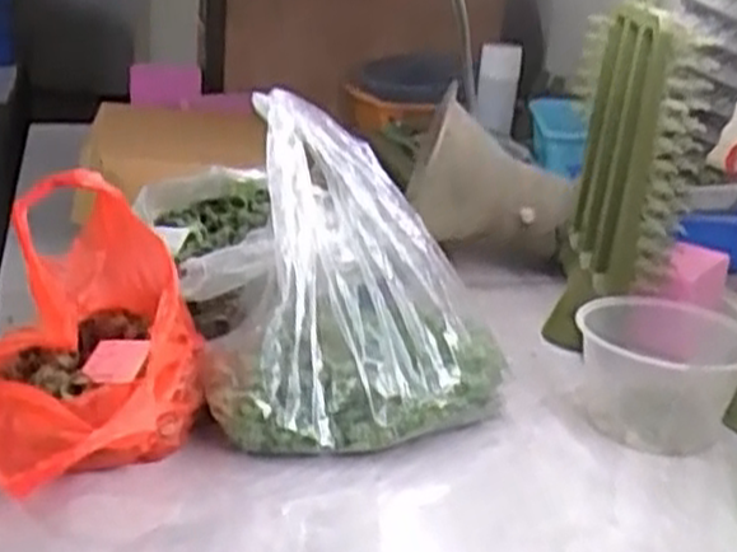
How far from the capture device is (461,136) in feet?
3.594

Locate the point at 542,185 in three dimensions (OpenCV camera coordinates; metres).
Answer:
(0.203, -0.106, 1.144)

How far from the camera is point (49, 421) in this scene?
679 millimetres

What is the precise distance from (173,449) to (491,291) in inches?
18.77

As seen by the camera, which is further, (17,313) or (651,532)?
(17,313)

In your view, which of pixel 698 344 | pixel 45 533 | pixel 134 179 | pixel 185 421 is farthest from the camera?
pixel 134 179

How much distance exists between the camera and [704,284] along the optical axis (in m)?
0.948

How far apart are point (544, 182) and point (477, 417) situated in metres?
0.435

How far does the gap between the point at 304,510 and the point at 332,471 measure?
52mm

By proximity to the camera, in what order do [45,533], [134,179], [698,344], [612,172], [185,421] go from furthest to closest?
1. [134,179]
2. [612,172]
3. [698,344]
4. [185,421]
5. [45,533]

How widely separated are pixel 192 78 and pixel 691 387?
1241mm

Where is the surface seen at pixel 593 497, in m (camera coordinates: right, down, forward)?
(0.166, 0.163, 0.723)

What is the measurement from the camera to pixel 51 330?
0.745 m

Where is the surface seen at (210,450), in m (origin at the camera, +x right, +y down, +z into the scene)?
(-0.121, 0.134, 0.741)

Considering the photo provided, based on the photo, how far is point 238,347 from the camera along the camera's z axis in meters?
0.767

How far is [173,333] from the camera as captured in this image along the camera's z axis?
0.772m

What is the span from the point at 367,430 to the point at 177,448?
0.475 ft

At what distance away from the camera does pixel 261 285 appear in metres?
0.849

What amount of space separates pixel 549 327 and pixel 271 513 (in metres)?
0.430

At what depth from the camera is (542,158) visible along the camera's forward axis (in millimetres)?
1399

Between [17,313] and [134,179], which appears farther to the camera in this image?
[134,179]

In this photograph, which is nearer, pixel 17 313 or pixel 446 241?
pixel 17 313

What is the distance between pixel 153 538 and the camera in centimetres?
63.3
